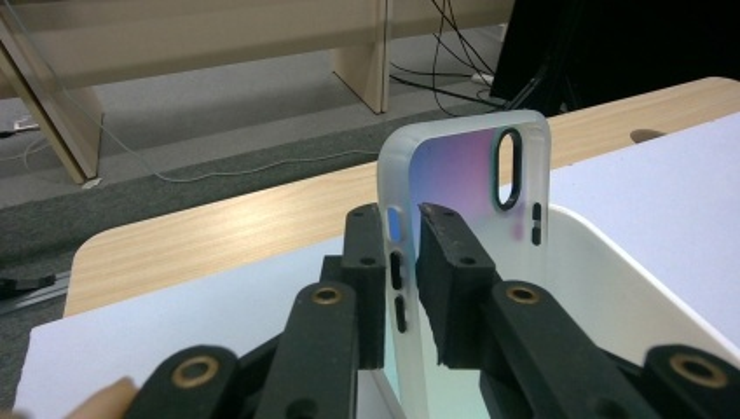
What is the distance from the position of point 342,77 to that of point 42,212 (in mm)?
1188

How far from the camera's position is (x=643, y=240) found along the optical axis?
0.737ft

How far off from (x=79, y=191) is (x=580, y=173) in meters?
1.33

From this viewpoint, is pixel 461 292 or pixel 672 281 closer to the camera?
pixel 461 292

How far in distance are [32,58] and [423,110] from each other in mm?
1252

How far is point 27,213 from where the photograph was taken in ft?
3.46

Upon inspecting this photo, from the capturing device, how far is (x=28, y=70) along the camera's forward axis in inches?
38.95

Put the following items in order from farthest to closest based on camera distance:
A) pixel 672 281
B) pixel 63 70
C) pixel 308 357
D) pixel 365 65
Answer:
pixel 365 65 > pixel 63 70 > pixel 672 281 > pixel 308 357

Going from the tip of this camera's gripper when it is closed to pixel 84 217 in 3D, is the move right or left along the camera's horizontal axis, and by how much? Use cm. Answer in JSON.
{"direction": "left", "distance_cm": 84.7}

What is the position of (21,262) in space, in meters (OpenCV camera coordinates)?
(-0.929, 0.142, 1.004)

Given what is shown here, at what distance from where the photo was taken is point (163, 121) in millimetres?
1319

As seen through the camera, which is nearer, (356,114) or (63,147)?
(63,147)

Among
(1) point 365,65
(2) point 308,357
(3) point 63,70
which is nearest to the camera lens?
(2) point 308,357

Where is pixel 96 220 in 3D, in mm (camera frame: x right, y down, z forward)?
(-807, 34, 1111)

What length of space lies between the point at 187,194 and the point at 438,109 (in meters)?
1.00

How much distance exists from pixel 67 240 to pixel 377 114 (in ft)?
3.79

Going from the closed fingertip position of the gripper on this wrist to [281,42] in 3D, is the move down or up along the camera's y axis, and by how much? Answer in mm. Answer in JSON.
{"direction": "up", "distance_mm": 581}

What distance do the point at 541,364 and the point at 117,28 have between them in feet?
4.42

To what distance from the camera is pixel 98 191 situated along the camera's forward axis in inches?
45.09

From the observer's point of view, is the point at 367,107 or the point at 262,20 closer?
the point at 262,20

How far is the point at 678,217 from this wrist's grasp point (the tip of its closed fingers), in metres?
0.21

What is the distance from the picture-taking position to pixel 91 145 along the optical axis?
1.15 meters

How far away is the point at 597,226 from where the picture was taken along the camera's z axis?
242 mm

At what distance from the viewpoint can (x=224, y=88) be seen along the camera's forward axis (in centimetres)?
141.5

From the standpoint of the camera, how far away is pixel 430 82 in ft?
5.58

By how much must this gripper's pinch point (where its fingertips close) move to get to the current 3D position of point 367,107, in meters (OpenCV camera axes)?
(-0.021, -0.450, 1.531)

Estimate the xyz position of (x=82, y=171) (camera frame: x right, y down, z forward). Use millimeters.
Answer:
(-846, -111, 1107)
